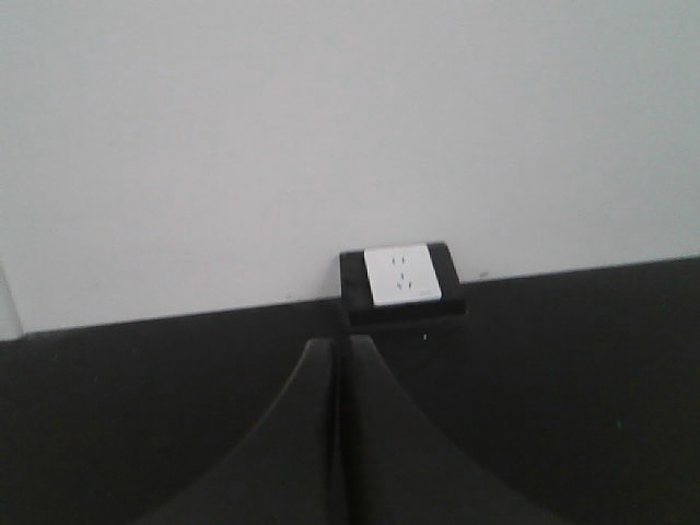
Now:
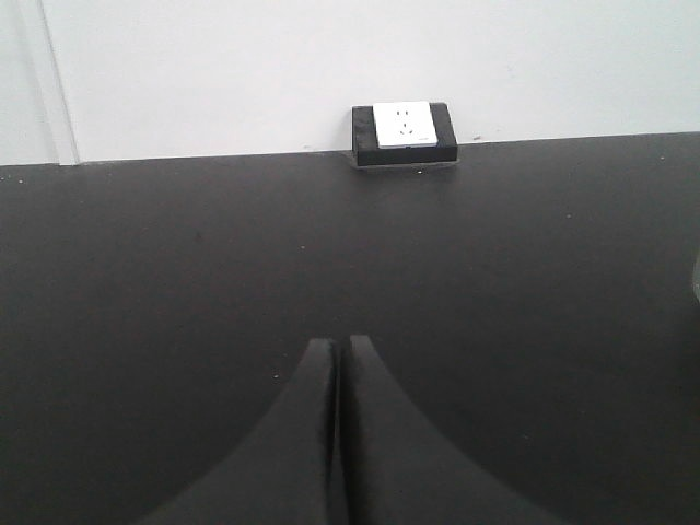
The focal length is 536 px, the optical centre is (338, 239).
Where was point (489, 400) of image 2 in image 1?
out of view
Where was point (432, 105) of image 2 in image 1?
[431, 247]
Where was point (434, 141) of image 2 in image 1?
[438, 295]
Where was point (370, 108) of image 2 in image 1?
[360, 255]
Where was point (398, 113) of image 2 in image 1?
[394, 260]
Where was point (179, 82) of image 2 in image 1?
[138, 239]
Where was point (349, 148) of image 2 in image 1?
[338, 296]
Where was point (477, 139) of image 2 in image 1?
[484, 275]
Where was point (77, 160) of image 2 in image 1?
[19, 333]
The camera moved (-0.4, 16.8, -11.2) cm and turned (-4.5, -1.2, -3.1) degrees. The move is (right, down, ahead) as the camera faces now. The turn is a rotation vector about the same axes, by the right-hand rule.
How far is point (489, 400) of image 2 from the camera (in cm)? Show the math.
In image 1: out of view, so can't triangulate
Depth ~ 32.8 cm
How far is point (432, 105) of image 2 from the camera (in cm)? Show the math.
In image 1: (431, 247)
Lens distortion: small
With the camera's turn undone = (431, 247) rotated by (4.5, 1.2, 3.1) degrees = (443, 210)
Disparity in y = 210 - 105 = 105 px
Pixels from centre = 210 - 239 = -29 px
Depth = (focal length * move down - pixels from centre * move ahead) / disparity = (536 * 16.8 - (-29) * (-11.2)) / 105 = (9004.8 - 324.8) / 105 = 8680 / 105 = 82.7 cm
